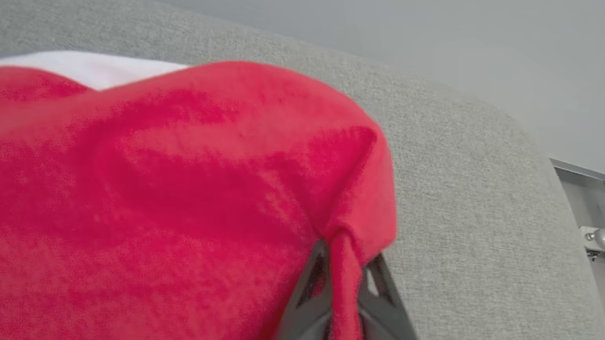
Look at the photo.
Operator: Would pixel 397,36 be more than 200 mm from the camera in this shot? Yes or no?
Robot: Yes
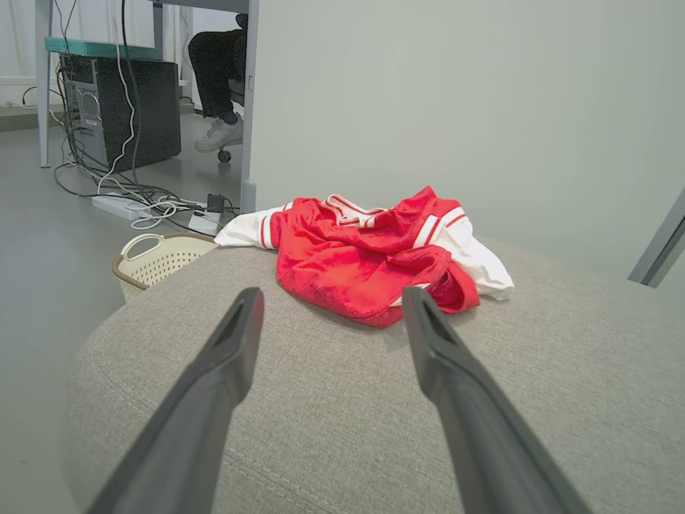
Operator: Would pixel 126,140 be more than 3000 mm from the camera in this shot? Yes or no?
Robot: No
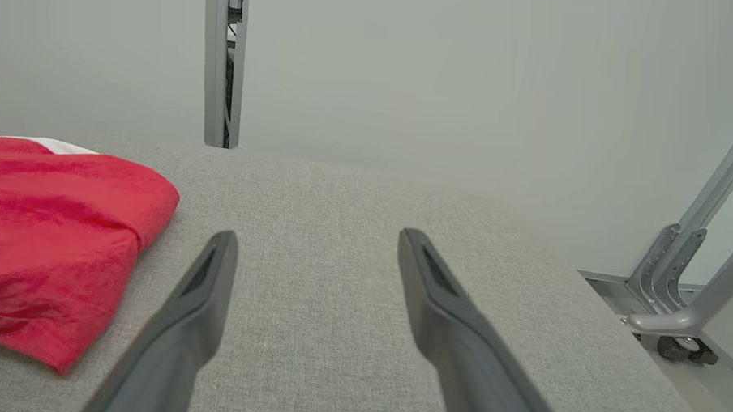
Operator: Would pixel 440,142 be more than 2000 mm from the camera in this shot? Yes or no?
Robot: No
